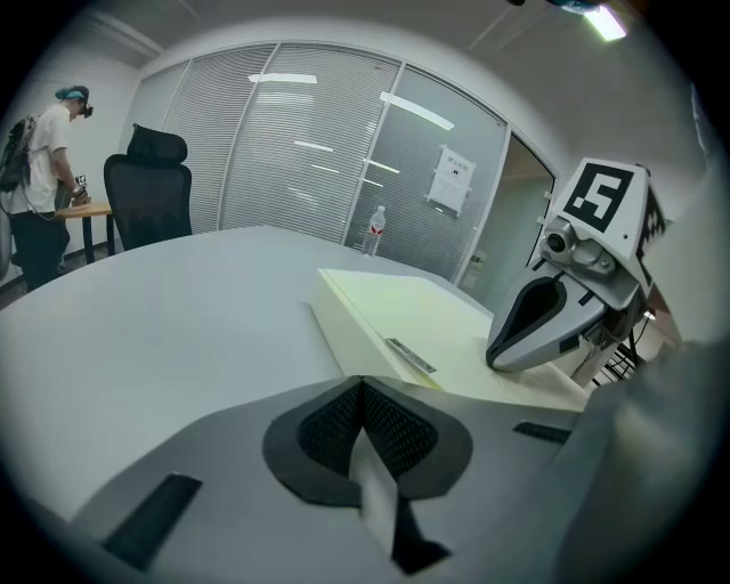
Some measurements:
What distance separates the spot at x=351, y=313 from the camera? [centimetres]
It's roughly 14.9 cm from the lens.

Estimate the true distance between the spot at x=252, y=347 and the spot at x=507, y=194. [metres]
Best guess: 2.651 m.

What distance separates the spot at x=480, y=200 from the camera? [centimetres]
Its depth is about 119.8 cm.

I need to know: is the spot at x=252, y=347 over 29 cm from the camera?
nope

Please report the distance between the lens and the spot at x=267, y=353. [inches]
It's 5.6 in away.

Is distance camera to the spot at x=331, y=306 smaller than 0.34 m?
yep

